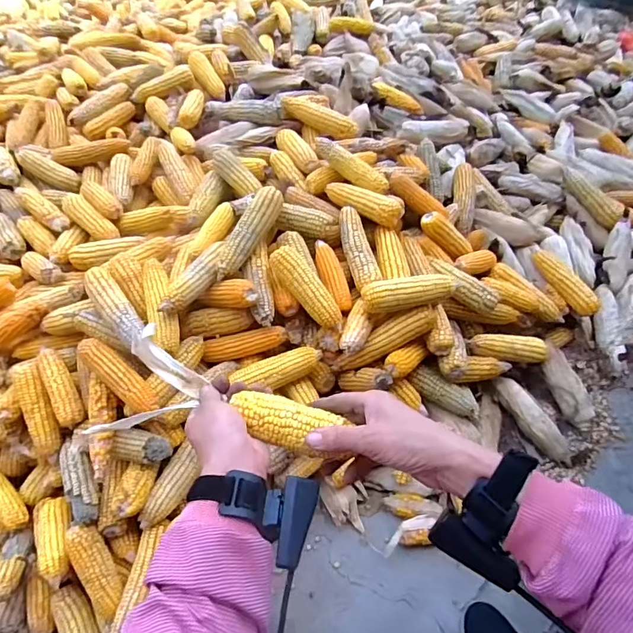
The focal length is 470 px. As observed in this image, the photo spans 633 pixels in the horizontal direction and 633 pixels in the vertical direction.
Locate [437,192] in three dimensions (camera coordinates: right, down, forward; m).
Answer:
(0.287, -0.295, 1.117)

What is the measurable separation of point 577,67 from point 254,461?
6.233ft

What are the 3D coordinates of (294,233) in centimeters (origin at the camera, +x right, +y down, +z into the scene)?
(-4.2, -15.7, 89.5)

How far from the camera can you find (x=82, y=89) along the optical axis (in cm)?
135.1

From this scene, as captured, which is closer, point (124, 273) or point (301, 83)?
point (124, 273)

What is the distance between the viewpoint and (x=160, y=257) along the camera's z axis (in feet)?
3.02

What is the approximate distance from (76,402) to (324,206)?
0.59 m

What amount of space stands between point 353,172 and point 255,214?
0.801 feet

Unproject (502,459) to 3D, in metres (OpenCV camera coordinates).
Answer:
(0.142, 0.108, 0.358)

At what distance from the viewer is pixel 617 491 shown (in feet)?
2.81

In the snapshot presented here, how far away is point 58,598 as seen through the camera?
762mm

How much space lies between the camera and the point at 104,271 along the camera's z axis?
0.83 metres

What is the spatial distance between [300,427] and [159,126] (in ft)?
3.71

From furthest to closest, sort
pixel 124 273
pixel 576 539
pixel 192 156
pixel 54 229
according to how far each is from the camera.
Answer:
1. pixel 192 156
2. pixel 54 229
3. pixel 124 273
4. pixel 576 539

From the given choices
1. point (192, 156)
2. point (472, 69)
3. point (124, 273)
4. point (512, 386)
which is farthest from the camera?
point (472, 69)

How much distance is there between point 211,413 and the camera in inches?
16.70

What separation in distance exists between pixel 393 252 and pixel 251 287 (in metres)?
0.29

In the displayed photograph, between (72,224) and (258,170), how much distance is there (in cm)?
42.8

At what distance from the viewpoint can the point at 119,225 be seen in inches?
40.69

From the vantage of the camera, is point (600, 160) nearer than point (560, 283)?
No

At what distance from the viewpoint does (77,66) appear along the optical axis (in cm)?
142.8

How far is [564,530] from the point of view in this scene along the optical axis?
321 mm

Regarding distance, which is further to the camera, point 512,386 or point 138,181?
point 138,181
